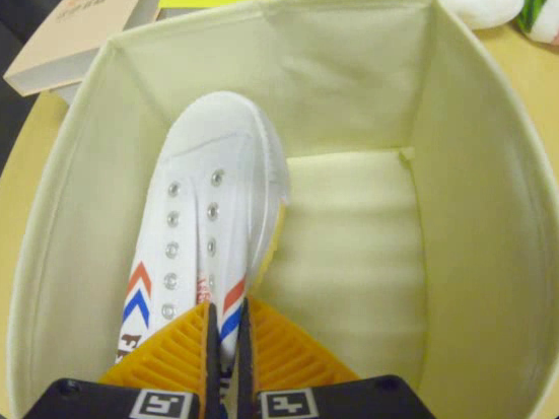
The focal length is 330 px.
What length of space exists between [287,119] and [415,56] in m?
0.11

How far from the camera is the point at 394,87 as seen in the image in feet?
0.65

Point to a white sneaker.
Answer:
(206,201)

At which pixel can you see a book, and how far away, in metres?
(88,18), 0.233 metres

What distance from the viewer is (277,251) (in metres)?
0.25

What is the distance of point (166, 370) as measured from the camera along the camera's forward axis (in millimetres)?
90

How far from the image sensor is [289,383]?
0.09 m

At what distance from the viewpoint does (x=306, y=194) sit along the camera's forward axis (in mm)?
270

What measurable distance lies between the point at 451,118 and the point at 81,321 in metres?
0.23

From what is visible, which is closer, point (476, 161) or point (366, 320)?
point (476, 161)

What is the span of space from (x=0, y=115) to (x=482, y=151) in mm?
757

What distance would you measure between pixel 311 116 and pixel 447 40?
11.9 cm

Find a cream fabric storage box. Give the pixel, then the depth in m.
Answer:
(484, 201), 0.138 m

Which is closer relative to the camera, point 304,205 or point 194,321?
point 194,321

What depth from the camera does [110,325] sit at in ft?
0.47

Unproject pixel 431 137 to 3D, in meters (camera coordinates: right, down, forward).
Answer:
(0.107, -0.053, 0.203)

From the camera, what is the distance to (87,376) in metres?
0.12

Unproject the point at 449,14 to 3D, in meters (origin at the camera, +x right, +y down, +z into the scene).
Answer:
(0.095, -0.109, 0.123)

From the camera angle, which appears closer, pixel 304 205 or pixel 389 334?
pixel 389 334

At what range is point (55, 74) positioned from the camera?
0.728 feet
